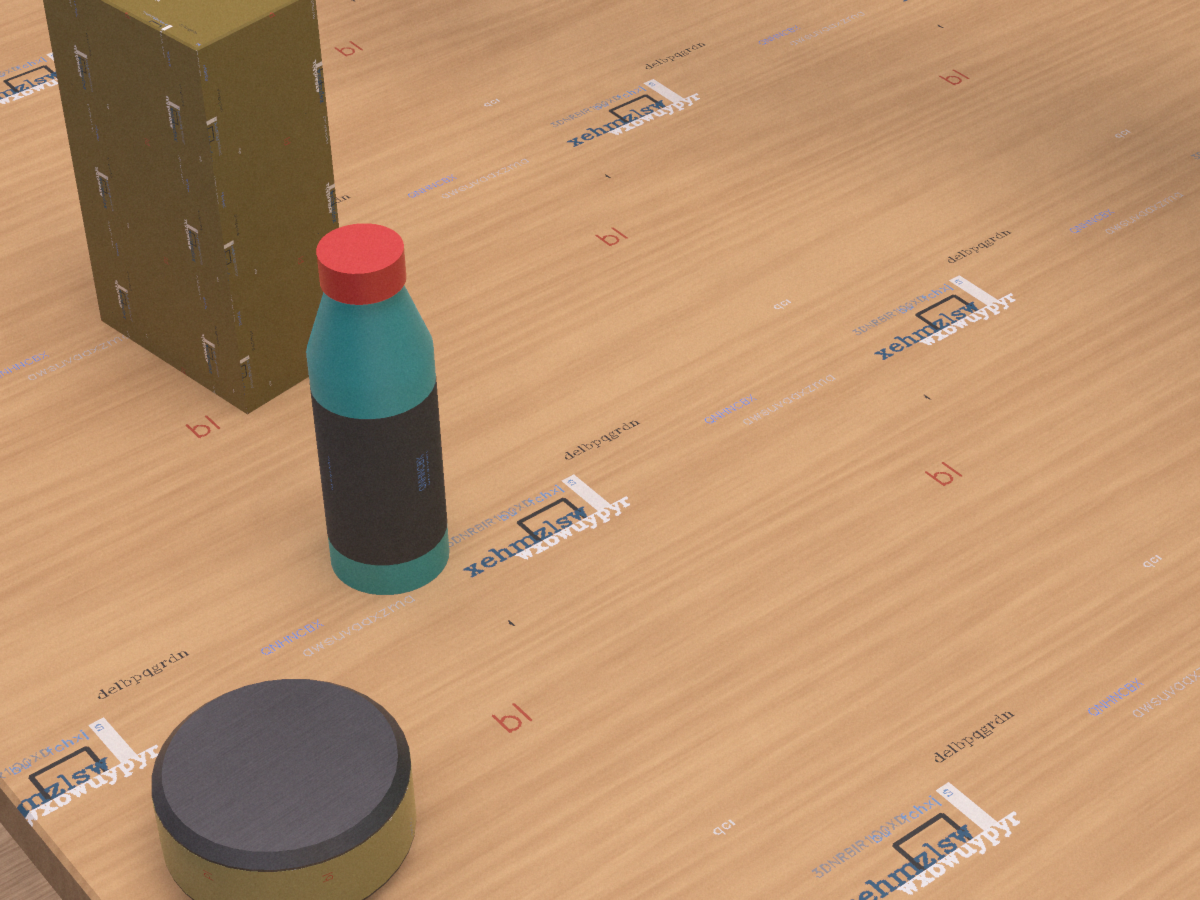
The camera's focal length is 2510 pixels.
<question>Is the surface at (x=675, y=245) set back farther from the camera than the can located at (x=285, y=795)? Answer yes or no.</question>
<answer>Yes</answer>
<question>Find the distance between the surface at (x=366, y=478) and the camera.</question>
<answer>Approx. 35.2 inches</answer>
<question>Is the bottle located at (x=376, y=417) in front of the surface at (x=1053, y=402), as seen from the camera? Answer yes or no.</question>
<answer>Yes</answer>
